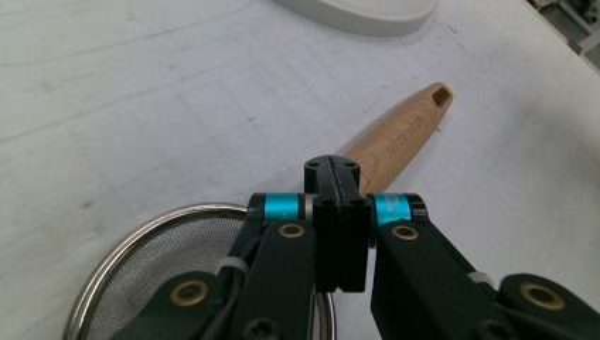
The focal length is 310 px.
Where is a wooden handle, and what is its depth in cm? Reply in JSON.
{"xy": [384, 152], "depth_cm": 12.9}
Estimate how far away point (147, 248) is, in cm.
9.2
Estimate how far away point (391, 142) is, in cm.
13.7
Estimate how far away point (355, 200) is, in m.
0.069
